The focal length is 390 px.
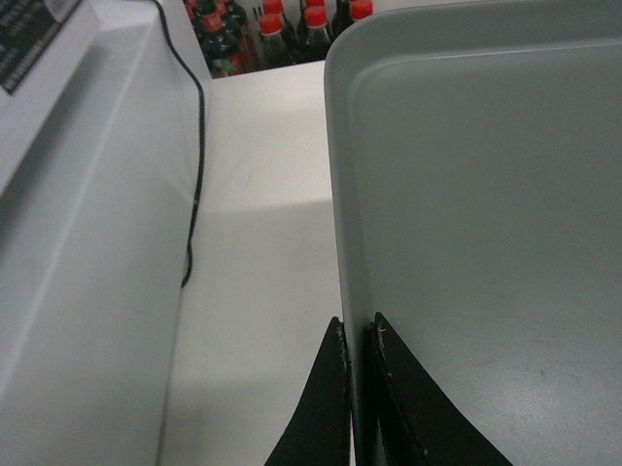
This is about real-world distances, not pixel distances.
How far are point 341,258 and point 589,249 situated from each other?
74 mm

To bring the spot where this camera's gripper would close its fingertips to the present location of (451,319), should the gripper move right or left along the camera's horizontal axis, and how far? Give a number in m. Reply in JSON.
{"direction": "right", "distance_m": 0.027}

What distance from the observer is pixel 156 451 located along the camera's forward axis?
24.7 centimetres

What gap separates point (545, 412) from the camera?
0.307 ft

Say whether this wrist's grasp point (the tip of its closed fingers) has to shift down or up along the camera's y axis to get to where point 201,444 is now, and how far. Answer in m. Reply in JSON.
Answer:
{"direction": "down", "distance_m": 0.110}

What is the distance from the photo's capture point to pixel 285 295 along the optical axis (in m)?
0.269

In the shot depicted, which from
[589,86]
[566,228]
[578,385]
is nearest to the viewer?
[578,385]

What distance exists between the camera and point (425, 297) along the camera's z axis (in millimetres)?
109

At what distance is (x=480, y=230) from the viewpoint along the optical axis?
11.9 centimetres

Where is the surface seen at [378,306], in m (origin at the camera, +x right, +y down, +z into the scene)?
(0.017, 0.018, 0.108)

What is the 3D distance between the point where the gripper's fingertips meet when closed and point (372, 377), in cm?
1.6

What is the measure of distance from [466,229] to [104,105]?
0.214 meters

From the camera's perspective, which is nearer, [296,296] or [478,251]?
[478,251]

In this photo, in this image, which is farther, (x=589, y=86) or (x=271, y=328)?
(x=271, y=328)

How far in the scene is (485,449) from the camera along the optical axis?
0.060 m

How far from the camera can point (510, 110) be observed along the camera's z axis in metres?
0.143

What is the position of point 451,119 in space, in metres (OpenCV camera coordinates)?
(0.049, -0.044, 0.144)

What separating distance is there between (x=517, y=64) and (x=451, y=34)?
2.9 cm

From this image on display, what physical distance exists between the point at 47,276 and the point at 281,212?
0.169m

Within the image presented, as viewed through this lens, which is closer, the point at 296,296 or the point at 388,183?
the point at 388,183

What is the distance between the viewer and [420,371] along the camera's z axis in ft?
0.252

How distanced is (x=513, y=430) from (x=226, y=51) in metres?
0.673

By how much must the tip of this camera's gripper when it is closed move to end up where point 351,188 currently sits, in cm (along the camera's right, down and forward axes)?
(0.2, -3.9, 2.4)

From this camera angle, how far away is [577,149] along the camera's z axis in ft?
0.432

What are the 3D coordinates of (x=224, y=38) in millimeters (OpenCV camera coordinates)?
(-149, -324, 625)

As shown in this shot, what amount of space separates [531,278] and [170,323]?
26.1 cm

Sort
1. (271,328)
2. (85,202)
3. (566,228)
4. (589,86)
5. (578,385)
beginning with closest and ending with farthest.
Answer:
(578,385) < (566,228) < (589,86) < (85,202) < (271,328)
